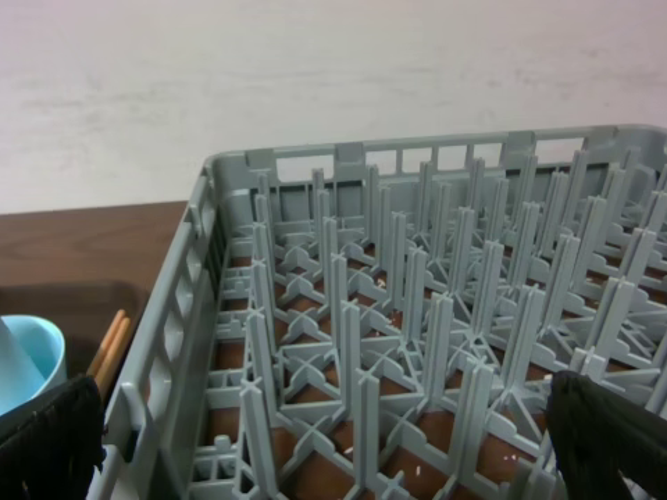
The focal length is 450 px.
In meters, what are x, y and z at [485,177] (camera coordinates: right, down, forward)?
(0.158, -0.076, 0.475)

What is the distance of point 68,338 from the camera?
36.6 centimetres

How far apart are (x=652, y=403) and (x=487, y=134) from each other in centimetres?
28.7

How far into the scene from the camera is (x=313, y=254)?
0.45 meters

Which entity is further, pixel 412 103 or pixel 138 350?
pixel 412 103

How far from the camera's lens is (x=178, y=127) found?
55.4cm

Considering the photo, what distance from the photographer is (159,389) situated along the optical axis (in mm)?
224

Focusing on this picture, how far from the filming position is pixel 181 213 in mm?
572

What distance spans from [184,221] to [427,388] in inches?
8.03

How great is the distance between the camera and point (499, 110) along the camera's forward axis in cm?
58.2

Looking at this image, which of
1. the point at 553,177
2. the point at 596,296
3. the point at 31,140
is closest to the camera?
the point at 596,296

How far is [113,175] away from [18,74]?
0.15 meters

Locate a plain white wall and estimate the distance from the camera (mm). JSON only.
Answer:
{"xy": [291, 96], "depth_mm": 550}

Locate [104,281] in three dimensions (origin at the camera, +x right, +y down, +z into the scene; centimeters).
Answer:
(-22.8, 3.1, 43.9)

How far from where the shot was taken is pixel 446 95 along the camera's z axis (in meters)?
0.57

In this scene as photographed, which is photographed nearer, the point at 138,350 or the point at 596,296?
the point at 138,350

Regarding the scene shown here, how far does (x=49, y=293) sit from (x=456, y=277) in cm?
37.7

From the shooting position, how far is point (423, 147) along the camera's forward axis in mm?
472
